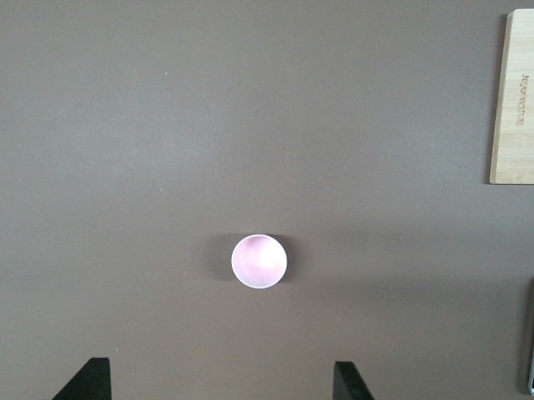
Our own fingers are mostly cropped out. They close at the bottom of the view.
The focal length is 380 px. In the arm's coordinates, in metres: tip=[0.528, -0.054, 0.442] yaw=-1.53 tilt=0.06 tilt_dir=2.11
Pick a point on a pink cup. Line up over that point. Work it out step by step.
Pink cup: at (259, 258)
Going straight down, the gripper lands at: (254, 247)
Offset right in the picture: about 0.007 m
Offset up in the picture: about -0.018 m
Picture right, in the arm's axes = (cos(yaw), sin(yaw)) = (cos(-1.53), sin(-1.53)) = (0.041, -0.999)
Picture up, in the arm's axes = (-sin(yaw), cos(yaw)) = (0.999, 0.041)
Move = offset right * picture right + offset up * picture up = 0.007 * (0.041, -0.999) + (-0.018) * (0.999, 0.041) = (-0.018, -0.008) m
New position = tip + move = (0.528, -0.054) + (-0.018, -0.008) = (0.510, -0.062) m
Distance to move = sqrt((-0.018)^2 + (-0.008)^2) = 0.01970 m
Lined up to begin with (within 0.02 m)? 0.01970 < 0.02, so yes
